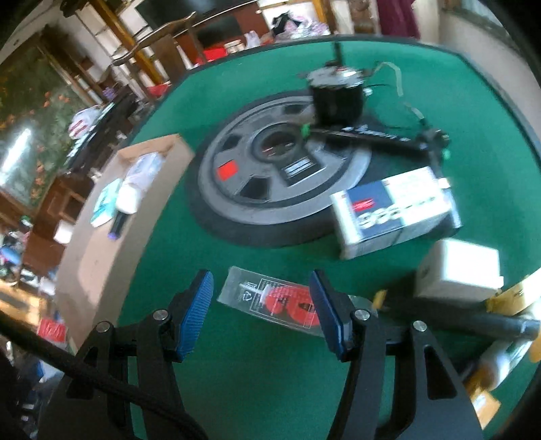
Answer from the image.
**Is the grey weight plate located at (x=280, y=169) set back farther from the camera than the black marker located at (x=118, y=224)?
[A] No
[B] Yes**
A

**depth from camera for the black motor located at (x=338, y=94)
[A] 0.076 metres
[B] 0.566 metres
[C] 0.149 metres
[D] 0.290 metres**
C

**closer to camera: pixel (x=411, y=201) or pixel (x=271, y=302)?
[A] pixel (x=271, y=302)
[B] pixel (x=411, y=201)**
B

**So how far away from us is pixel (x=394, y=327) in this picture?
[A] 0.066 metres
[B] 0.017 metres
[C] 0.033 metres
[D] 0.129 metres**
A

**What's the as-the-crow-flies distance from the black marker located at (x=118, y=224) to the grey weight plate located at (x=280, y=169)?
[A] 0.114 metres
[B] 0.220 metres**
B

